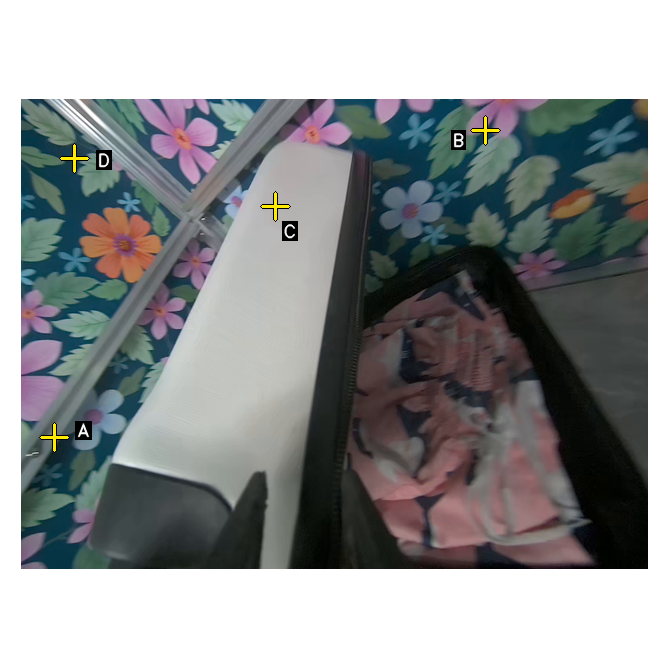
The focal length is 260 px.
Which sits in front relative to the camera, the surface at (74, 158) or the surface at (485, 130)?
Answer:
the surface at (485, 130)
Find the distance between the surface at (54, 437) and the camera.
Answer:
12.7in
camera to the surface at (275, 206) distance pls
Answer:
6.8in
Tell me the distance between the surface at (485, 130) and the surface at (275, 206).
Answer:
11.0in
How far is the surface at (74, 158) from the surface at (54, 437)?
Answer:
16.4in
